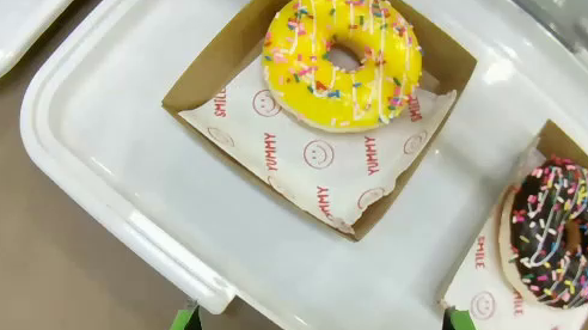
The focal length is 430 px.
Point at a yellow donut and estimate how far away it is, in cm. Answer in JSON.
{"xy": [334, 98], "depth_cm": 23.1}
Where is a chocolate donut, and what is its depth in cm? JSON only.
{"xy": [558, 248], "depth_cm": 22.1}
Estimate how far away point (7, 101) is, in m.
0.248
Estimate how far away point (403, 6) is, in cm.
24.7
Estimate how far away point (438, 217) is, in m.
0.256
